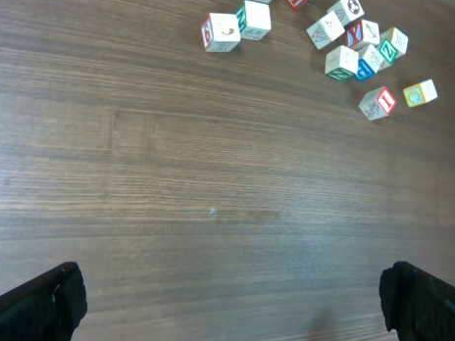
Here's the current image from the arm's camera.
can u tell if the pale cube @ (x=221, y=27) is left or right of gripper
[A] left
[B] right
A

Approach-axis distance from fingertips to the pale cube @ (x=221, y=27), please.
[A] 29 cm
[B] 16 cm
[C] 52 cm
A

In the wrist camera, up or down from the end effector centerline, how far is the pale cube @ (x=221, y=27)?
[A] 6 cm up
[B] 6 cm down
A

